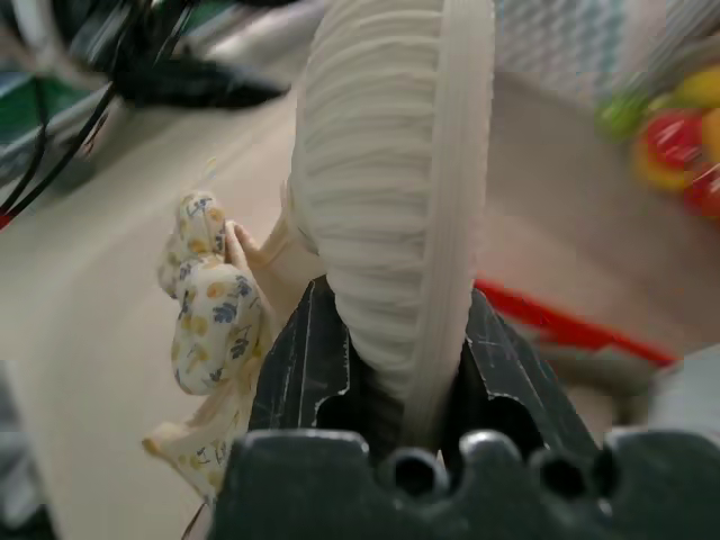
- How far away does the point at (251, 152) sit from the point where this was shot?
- 0.40 meters
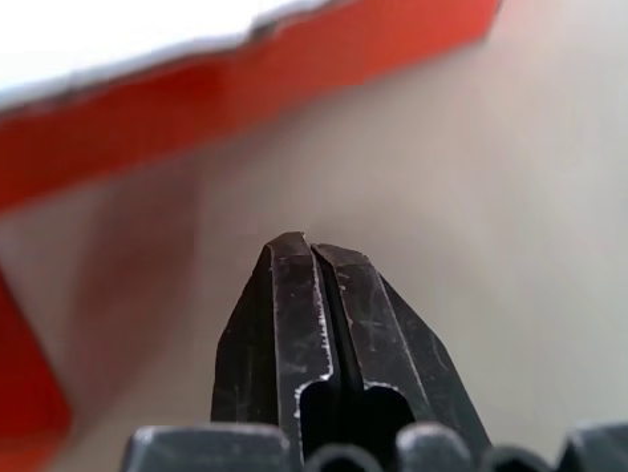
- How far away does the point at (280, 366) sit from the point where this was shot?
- 0.06 meters
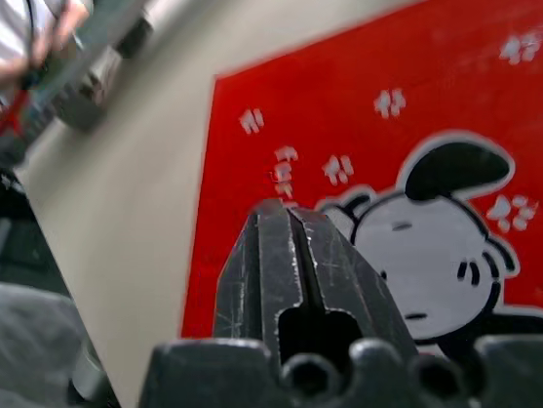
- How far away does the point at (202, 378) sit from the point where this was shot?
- 0.05 meters
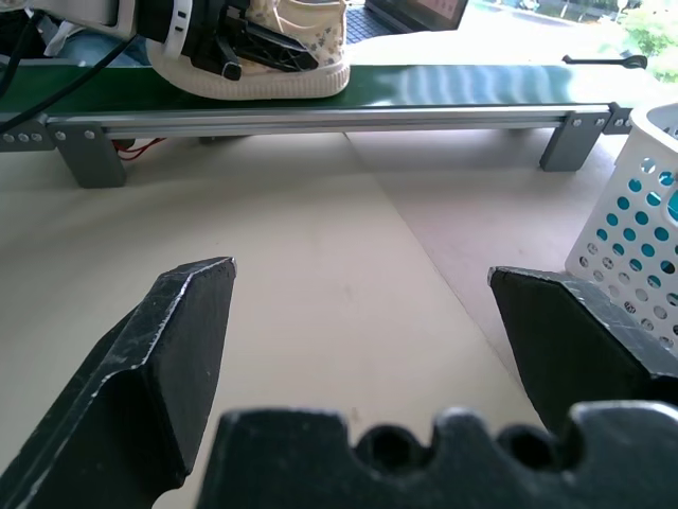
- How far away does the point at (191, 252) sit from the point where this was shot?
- 0.33 meters
